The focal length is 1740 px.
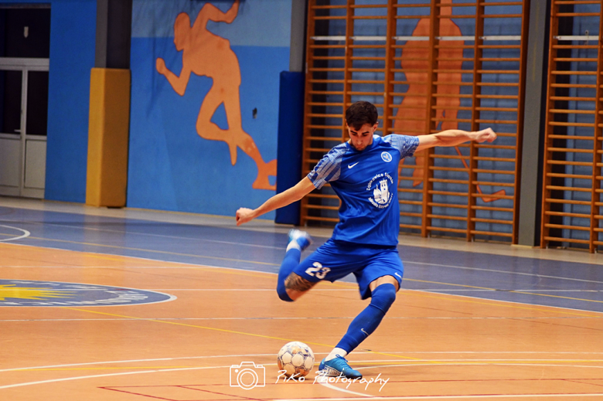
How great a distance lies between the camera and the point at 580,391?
8682 mm

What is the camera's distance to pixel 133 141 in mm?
32403

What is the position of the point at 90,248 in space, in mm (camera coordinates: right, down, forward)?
(-2476, 563, 20498)

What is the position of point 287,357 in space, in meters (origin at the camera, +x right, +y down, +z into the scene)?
(-0.07, 0.80, 8.91)

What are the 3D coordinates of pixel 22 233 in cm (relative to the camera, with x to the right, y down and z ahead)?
(-368, 44, 2300)

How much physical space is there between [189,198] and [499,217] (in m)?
7.57

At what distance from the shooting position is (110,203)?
106ft

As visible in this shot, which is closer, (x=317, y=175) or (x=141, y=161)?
(x=317, y=175)

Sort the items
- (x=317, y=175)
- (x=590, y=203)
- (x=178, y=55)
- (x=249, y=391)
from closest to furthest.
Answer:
(x=249, y=391), (x=317, y=175), (x=590, y=203), (x=178, y=55)

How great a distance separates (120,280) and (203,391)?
782cm

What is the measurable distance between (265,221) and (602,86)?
8.16 m

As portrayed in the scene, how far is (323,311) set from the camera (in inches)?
533

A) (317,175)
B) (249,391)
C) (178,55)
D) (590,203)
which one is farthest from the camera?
(178,55)

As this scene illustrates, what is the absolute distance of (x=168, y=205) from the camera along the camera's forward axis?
31.7m

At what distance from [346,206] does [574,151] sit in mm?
14273

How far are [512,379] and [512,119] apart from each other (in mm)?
16424

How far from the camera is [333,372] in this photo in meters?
8.92

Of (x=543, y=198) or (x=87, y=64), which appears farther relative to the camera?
(x=87, y=64)

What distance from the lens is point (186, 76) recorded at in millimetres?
31171

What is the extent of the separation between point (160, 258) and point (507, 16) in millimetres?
7445

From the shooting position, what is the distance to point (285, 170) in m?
28.2

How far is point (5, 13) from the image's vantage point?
35276 mm

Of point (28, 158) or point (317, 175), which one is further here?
point (28, 158)
